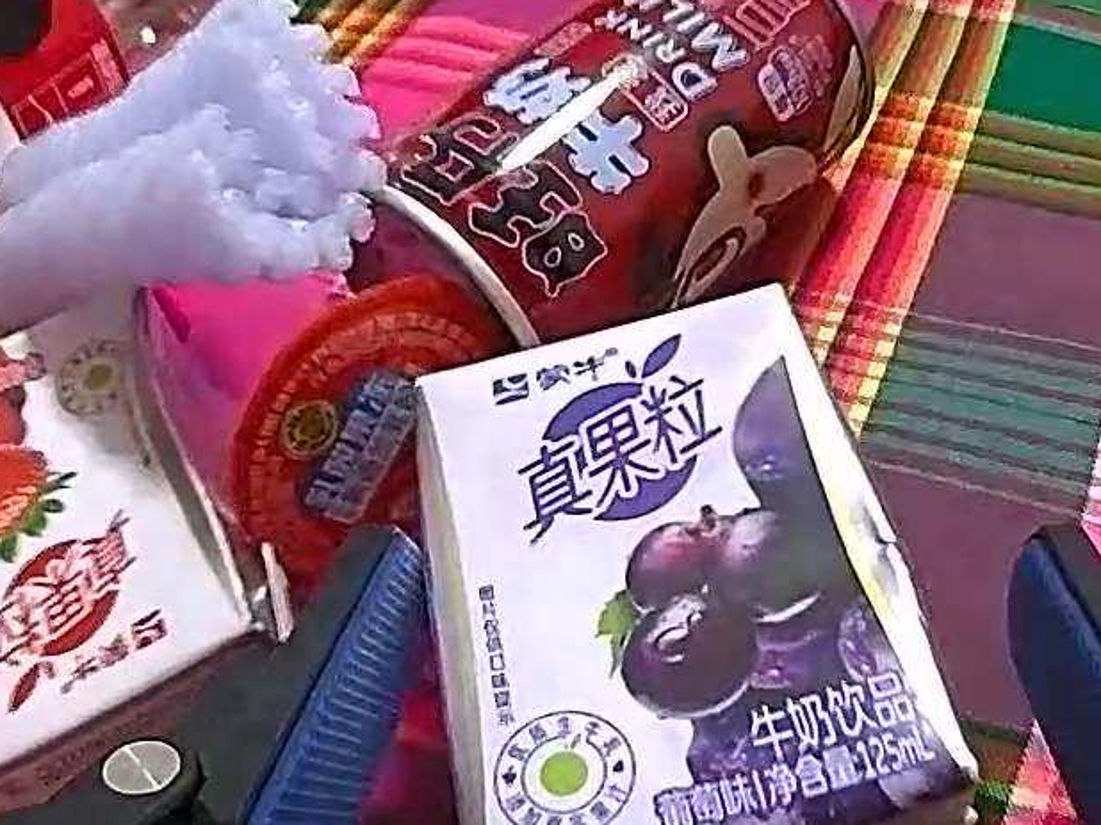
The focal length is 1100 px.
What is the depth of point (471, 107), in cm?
15.5
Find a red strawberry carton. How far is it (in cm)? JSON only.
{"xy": [73, 585], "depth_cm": 11.8}
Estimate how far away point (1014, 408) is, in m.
0.17
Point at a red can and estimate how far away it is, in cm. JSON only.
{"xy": [619, 175], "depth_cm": 15.3}
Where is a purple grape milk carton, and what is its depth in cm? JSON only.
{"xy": [697, 713], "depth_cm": 10.2}
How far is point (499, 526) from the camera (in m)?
0.12
